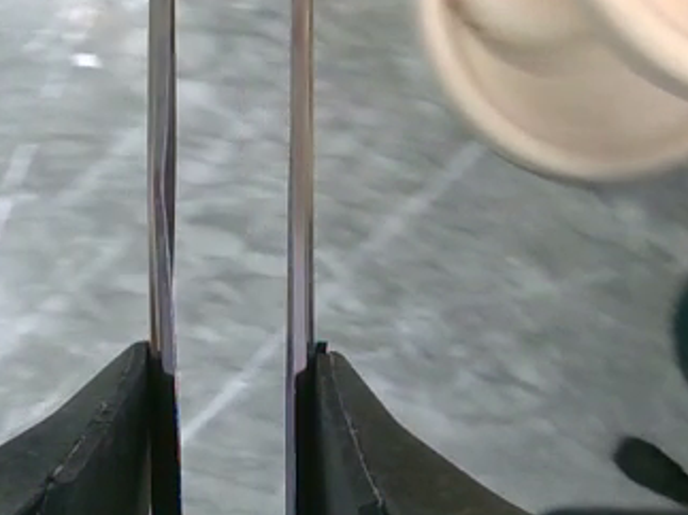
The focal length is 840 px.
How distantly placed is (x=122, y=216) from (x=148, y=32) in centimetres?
7.6

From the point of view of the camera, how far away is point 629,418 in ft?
1.296

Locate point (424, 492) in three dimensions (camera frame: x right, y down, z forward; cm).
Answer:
(0.8, 2.3, 8.4)

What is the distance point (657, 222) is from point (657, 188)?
0.015m

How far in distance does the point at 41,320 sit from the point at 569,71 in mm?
247

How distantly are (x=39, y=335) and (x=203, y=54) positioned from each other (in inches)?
5.39

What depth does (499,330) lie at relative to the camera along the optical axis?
0.380m

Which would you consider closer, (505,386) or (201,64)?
(201,64)

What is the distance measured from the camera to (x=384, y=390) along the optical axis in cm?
37.4

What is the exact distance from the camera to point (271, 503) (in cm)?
37.1

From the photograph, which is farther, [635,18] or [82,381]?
[82,381]

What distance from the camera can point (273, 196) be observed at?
0.356m

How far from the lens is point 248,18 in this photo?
346mm

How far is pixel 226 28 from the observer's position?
1.131 ft

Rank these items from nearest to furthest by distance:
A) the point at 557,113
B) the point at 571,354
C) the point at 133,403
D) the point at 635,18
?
the point at 133,403 < the point at 635,18 < the point at 557,113 < the point at 571,354

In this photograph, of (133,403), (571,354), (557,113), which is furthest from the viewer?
(571,354)

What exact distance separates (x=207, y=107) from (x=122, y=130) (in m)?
0.037

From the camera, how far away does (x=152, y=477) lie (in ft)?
0.392

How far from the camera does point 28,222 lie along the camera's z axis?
0.339 meters

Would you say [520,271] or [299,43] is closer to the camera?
[299,43]

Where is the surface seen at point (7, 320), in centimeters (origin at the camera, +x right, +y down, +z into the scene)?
(-14.2, 2.7, 34.2)

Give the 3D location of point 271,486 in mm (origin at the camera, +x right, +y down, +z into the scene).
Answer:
(-33, 101, 370)

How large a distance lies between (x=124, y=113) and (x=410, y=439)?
10.73 inches
